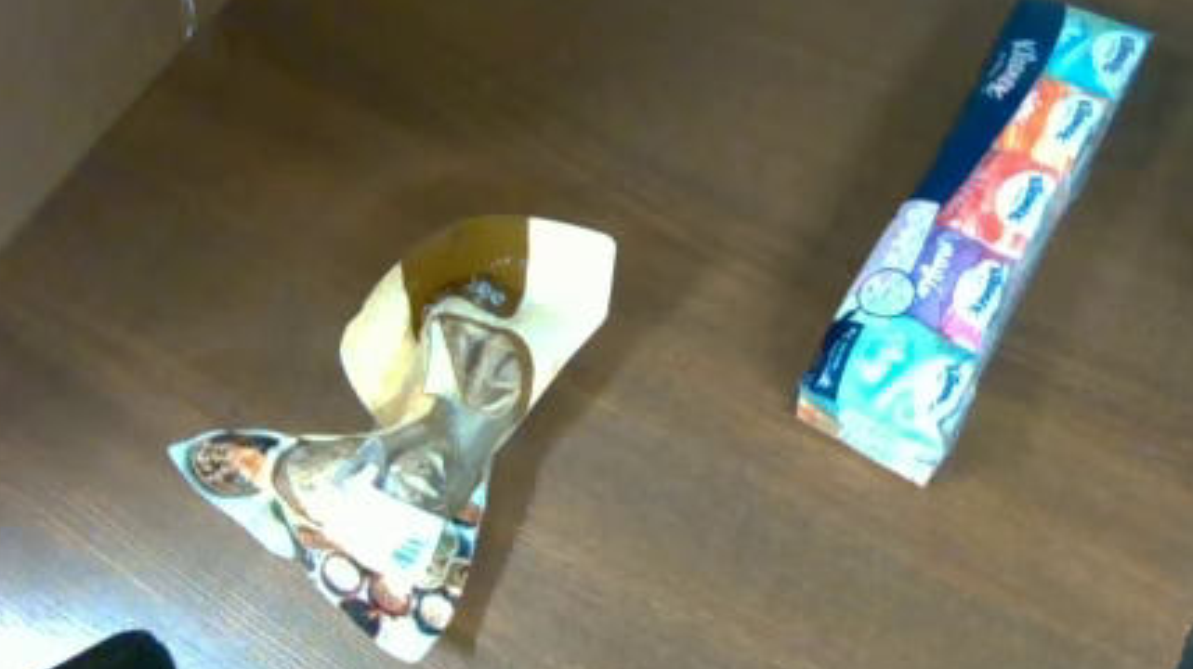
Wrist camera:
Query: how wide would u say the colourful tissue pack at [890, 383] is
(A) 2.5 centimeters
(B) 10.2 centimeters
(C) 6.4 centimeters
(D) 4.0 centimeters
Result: C
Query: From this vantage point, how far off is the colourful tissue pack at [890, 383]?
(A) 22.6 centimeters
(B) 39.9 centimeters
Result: B
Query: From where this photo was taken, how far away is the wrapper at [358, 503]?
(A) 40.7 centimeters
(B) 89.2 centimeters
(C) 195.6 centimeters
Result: A
